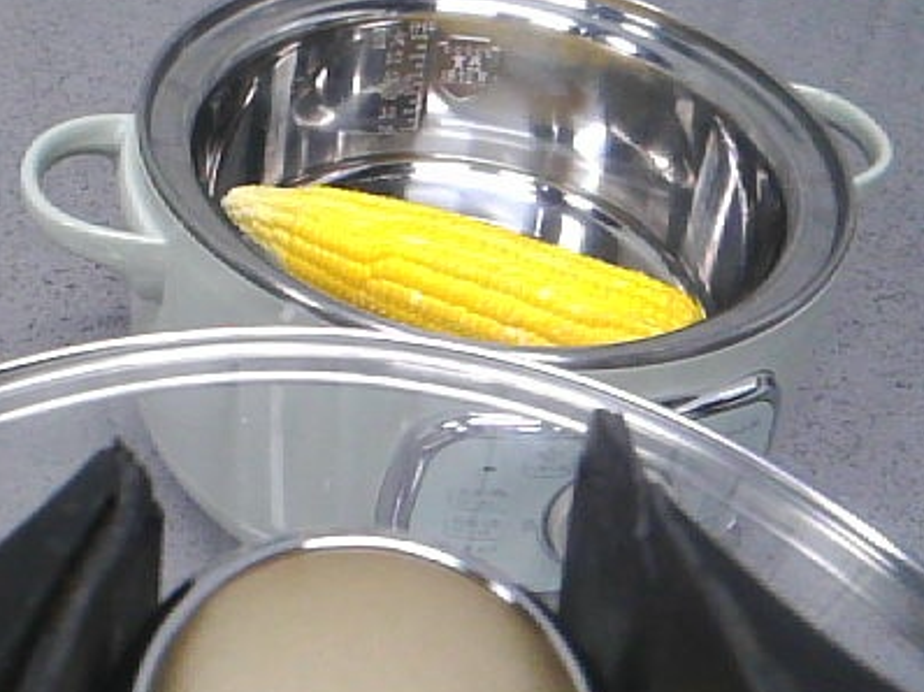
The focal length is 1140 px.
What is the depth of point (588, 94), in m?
0.466
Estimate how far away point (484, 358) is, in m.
0.208
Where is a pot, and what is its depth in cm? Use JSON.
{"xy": [542, 105], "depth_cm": 47.5}
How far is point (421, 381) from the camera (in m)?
0.207
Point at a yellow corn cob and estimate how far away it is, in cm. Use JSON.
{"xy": [419, 265], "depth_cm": 39.5}
